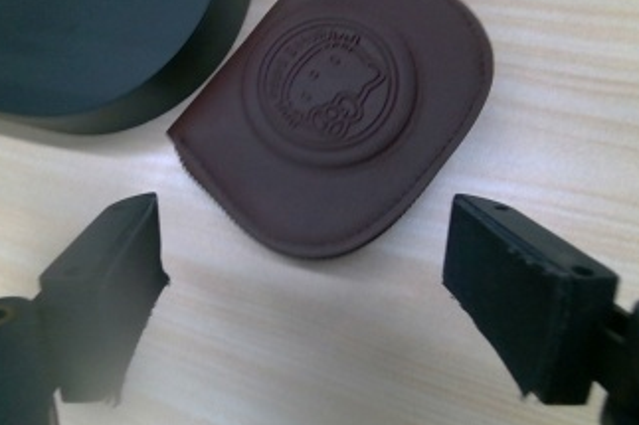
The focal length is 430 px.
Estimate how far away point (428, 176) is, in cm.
13.8
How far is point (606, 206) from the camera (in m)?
0.149
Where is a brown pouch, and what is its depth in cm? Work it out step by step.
Pixel: (321, 129)
Edges: (254, 32), (427, 179)
Apparent span = sqrt((427 - 254)**2 + (179 - 32)**2) = 227 px
Actual span ~ 8.0 cm
Depth = focal length * actual span / apparent span = 430 * 8.0 / 227 = 15.2 cm
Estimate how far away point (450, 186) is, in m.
0.161
